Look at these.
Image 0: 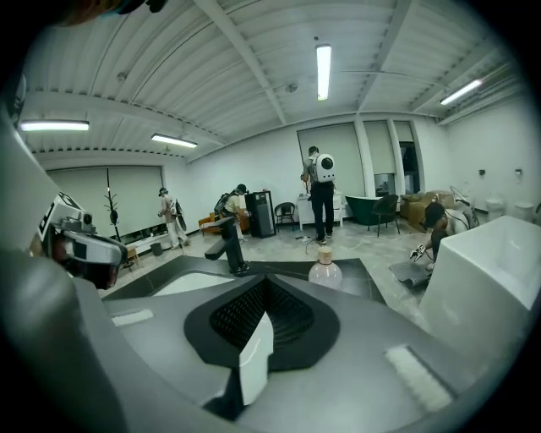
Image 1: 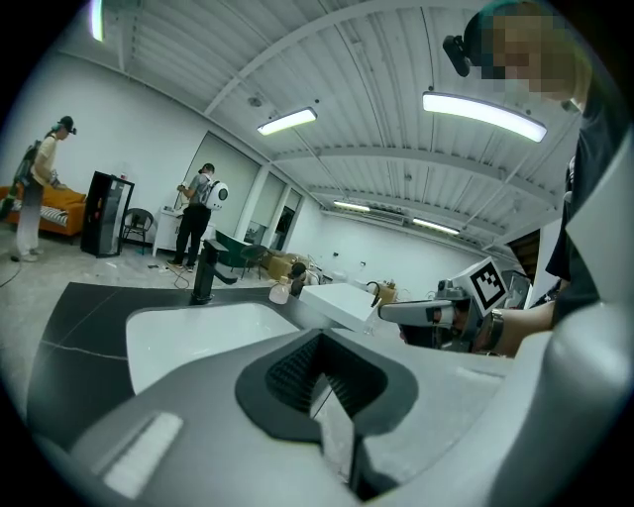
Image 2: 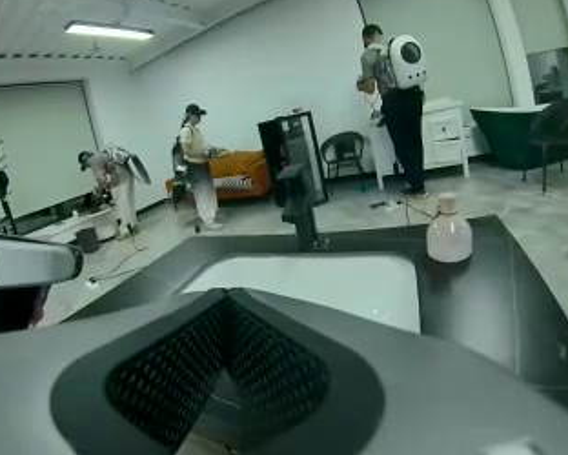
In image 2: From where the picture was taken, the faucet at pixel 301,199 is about 1.9 ft away.
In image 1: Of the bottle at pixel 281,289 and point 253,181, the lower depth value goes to the bottle at pixel 281,289.
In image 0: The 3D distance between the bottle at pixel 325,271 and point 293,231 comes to 9.0 ft.
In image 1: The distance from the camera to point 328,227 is 17.0 ft.
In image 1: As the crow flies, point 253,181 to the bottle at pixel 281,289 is 12.5 ft.
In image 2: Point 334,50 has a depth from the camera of 9.7 ft.
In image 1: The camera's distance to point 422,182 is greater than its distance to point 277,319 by 6.1 ft.
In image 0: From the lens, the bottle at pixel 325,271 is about 0.8 ft away.
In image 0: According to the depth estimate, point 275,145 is 10.6 ft from the camera.
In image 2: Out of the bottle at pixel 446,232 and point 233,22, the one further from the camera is point 233,22.
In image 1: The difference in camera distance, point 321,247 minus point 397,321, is 16.5 ft.
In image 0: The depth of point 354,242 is 6.1 ft.
